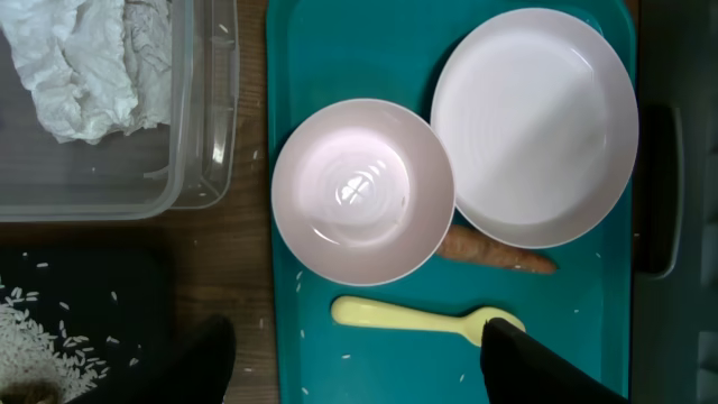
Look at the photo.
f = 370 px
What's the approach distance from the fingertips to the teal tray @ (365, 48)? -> 22.7 centimeters from the fingertips.
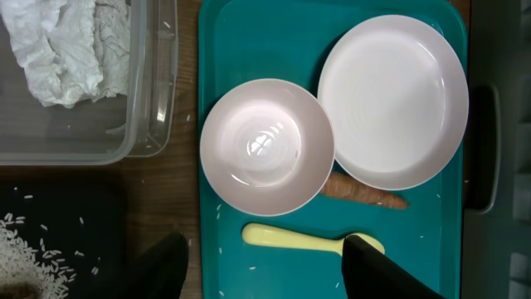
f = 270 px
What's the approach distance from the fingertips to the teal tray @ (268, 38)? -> 22.9 centimeters from the fingertips.
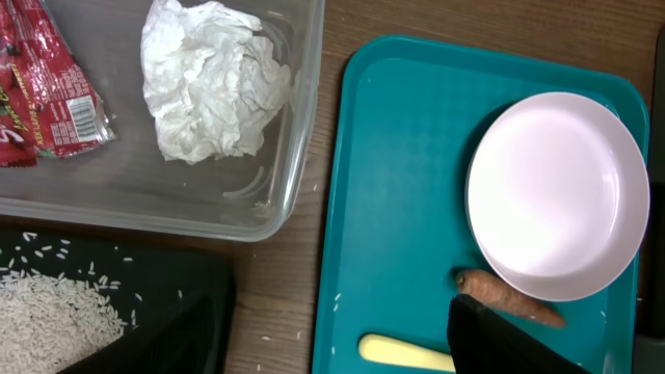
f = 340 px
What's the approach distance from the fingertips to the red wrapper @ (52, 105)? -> 17.5 centimeters from the fingertips.
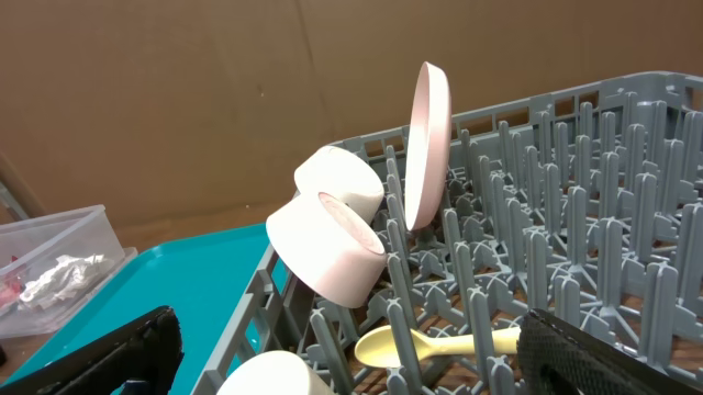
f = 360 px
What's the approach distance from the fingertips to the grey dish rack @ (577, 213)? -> 19.4 centimeters from the fingertips.
